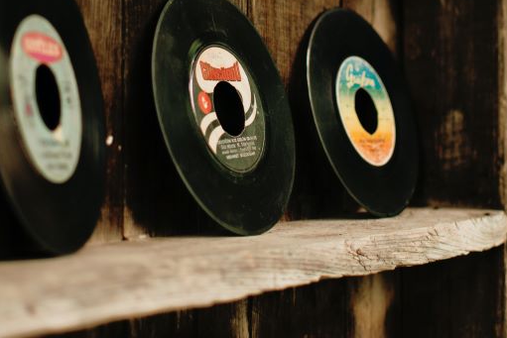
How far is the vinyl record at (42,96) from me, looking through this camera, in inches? about 26.0 inches
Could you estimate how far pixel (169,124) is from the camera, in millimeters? about 700 millimeters
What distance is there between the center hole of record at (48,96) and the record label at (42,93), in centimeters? about 0.4 centimeters
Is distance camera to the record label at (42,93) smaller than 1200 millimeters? yes
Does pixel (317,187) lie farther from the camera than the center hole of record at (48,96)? yes
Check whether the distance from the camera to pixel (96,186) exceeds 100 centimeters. no
